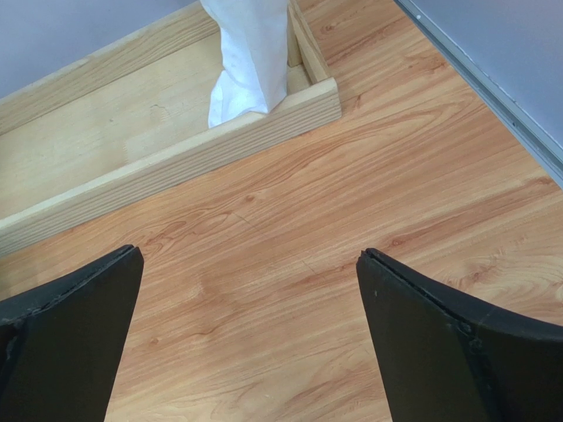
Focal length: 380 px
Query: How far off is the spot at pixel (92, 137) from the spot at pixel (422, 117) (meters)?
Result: ~0.431 m
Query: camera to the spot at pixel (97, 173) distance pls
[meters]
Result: ~0.489 m
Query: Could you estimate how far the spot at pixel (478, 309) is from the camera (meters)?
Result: ~0.089 m
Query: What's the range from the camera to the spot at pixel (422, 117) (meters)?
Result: ~0.413 m
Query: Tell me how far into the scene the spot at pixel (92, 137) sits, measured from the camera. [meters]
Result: ~0.517 m
